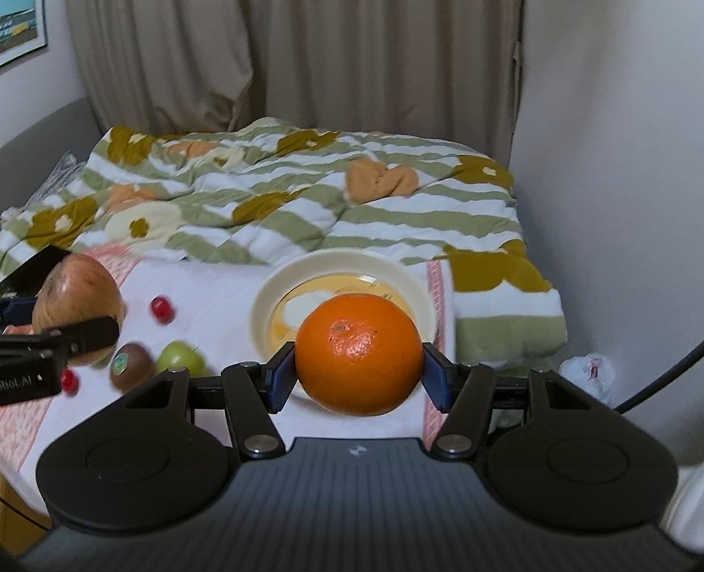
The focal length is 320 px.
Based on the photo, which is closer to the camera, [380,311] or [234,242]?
[380,311]

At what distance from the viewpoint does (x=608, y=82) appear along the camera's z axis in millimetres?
496

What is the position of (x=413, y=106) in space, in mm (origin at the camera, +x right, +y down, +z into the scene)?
(246, -716, 1294)

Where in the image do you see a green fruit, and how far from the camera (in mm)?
(178, 355), 281 mm

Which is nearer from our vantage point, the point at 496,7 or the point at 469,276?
the point at 469,276

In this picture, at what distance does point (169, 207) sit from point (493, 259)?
855 mm

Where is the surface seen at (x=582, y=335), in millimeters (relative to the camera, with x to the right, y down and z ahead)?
(568, 162, 675)

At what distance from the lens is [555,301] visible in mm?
491

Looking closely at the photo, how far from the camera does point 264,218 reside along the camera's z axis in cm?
79.8

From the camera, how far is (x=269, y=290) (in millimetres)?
374

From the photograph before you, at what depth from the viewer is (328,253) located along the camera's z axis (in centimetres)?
40.6

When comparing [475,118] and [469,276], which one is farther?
[475,118]

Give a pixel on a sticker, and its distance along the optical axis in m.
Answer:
(120,364), 0.274 m

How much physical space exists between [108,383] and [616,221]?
37.05 inches

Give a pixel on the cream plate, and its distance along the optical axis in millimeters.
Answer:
(264, 304), 364 millimeters

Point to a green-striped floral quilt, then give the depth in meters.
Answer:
(308, 194), 0.831 meters

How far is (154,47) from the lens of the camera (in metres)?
1.01

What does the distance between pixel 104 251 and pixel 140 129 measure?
1.26 metres

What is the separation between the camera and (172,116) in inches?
49.57

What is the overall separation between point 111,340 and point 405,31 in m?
1.38

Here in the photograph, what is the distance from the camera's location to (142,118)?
4.237 ft
